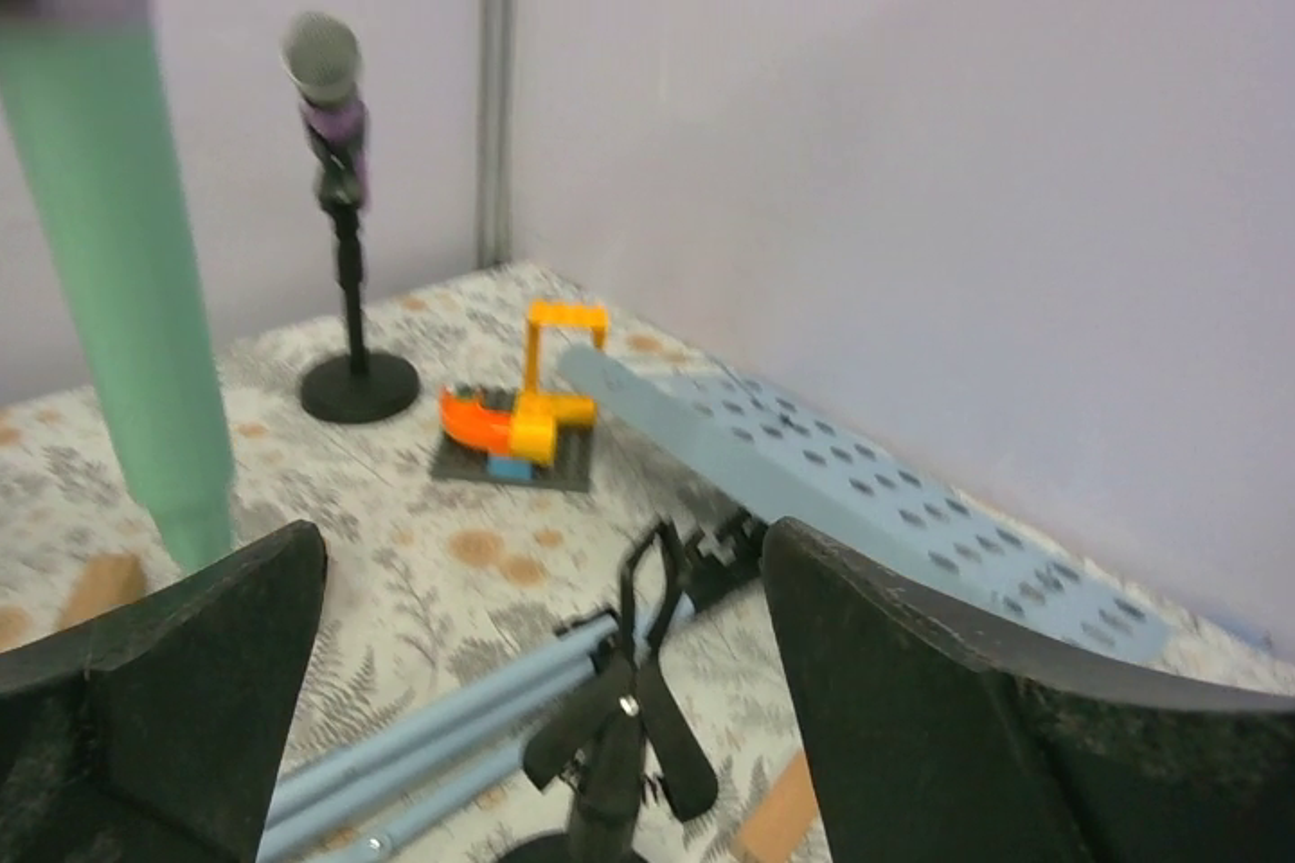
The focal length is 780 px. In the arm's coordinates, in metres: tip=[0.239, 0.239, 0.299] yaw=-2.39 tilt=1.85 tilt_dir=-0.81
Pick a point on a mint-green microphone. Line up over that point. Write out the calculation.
Mint-green microphone: at (71, 49)
Going straight down, the gripper lands at: (527, 785)
Gap right in the image ≈ -0.100 m
Gap up in the image ≈ 0.061 m
Image right, in the arm's axes = (cos(yaw), sin(yaw)) = (cos(-2.39), sin(-2.39)) = (-0.731, -0.683)
Image up, in the arm's axes = (-sin(yaw), cos(yaw)) = (0.683, -0.731)
Move = gap right × image right + gap up × image up = -0.100 × (-0.731, -0.683) + 0.061 × (0.683, -0.731) = (0.115, 0.024) m
Goal = tip + move = (0.239, 0.239) + (0.115, 0.024) = (0.354, 0.263) m
Distance to move = √(0.115² + 0.024²) = 0.117 m
Lined up to begin with (within 0.02 m)? 0.117 ≥ 0.02, so no
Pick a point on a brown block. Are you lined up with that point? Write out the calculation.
Brown block: at (112, 579)
Going straight down, the gripper lands at: (527, 785)
Gap right in the image ≈ -0.253 m
Gap up in the image ≈ 0.228 m
Image right, in the arm's axes = (cos(yaw), sin(yaw)) = (cos(-2.39), sin(-2.39)) = (-0.731, -0.683)
Image up, in the arm's axes = (-sin(yaw), cos(yaw)) = (0.683, -0.731)
Move = gap right × image right + gap up × image up = -0.253 × (-0.731, -0.683) + 0.228 × (0.683, -0.731) = (0.341, 0.006) m
Goal = tip + move = (0.239, 0.239) + (0.341, 0.006) = (0.580, 0.245) m
Distance to move = √(0.341² + 0.006²) = 0.341 m
Lined up (within 0.02 m)? 0.341 ≥ 0.02, so no
